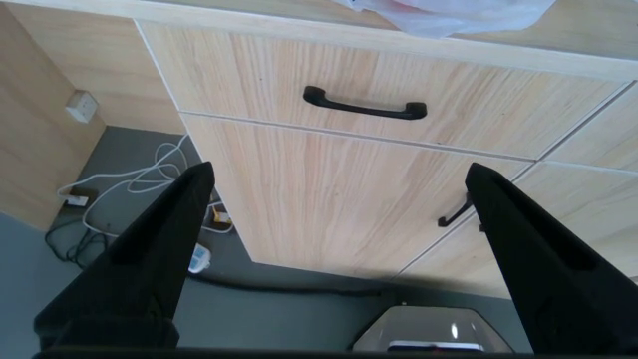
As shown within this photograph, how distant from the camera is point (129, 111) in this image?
1141 millimetres

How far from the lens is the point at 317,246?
0.79 metres

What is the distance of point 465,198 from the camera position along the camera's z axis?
0.50 meters

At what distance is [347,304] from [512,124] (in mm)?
788

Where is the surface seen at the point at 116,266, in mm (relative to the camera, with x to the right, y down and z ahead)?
(-49, 19, 81)

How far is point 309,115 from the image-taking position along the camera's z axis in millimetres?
376

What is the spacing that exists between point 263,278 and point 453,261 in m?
0.55

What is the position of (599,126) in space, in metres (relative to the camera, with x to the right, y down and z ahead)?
(0.284, -0.061, 0.334)

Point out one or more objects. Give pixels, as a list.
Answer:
- shopping bag (450,12)

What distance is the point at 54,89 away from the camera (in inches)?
39.44

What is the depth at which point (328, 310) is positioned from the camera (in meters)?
0.99

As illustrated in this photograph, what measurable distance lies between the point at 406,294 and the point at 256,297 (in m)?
0.46

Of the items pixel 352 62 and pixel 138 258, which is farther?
pixel 352 62

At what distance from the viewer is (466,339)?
77.6 centimetres

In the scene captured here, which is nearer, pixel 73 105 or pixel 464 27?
pixel 464 27

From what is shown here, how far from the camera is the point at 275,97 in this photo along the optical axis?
356 mm

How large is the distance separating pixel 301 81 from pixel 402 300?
863mm
